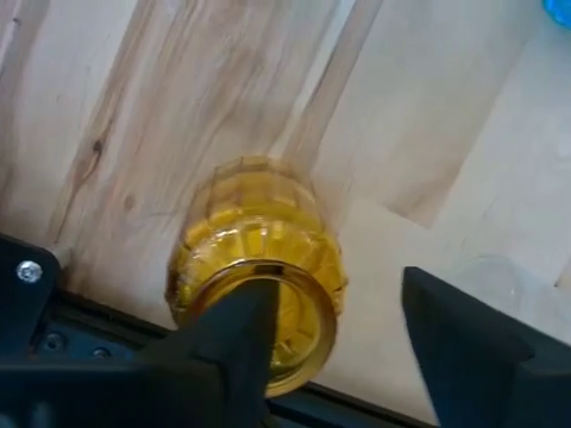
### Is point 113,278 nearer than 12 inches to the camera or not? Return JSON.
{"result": true}

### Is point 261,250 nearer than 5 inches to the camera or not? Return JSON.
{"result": true}

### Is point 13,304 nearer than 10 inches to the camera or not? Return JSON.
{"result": true}

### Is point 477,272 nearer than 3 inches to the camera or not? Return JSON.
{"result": false}

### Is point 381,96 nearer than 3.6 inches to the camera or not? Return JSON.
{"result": false}

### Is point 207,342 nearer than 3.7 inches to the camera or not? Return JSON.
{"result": true}

